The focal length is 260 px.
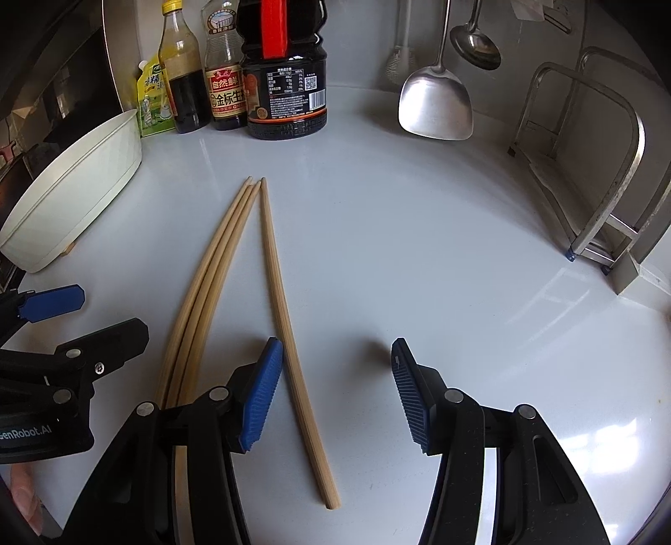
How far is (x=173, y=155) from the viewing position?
0.265 meters

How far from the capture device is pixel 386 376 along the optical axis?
0.395 ft

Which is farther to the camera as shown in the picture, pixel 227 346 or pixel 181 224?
pixel 181 224

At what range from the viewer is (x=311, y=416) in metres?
0.109

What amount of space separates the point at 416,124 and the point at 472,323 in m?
0.245

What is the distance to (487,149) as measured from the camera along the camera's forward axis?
283 millimetres

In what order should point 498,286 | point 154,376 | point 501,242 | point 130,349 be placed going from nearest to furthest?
point 130,349, point 154,376, point 498,286, point 501,242

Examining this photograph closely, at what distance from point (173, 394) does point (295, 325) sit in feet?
0.256

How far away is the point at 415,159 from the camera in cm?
24.2

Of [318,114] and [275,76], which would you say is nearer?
[275,76]

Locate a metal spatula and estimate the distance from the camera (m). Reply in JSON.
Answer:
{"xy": [436, 105], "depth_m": 0.232}

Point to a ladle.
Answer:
(476, 42)

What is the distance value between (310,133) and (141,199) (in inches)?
8.24

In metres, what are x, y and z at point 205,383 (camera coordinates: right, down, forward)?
(-0.068, 0.051, 0.115)

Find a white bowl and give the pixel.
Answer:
(76, 189)

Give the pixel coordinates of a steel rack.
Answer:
[608, 168]

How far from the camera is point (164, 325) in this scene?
0.431ft

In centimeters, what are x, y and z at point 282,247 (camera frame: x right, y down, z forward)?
(-3.6, -2.5, 16.6)

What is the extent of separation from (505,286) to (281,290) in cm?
14.9

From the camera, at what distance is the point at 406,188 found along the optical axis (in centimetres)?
20.9

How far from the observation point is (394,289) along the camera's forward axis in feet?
0.490
